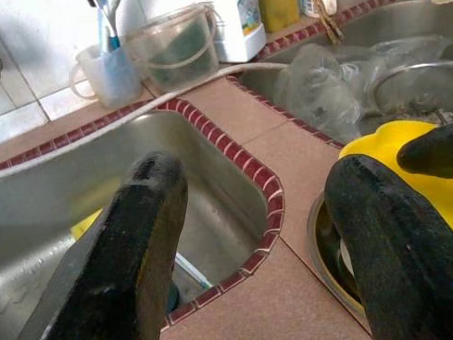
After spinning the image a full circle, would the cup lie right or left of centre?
left
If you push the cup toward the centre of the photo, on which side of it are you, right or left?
left
